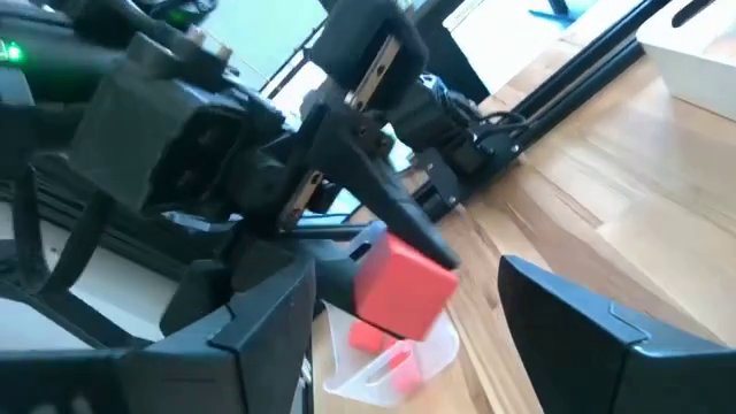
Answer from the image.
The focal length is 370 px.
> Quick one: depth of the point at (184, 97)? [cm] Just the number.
12.8
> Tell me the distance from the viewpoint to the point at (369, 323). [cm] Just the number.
15.1
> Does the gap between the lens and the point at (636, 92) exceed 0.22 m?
Yes
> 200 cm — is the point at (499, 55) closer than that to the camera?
No
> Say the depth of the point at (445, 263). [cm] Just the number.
15.2
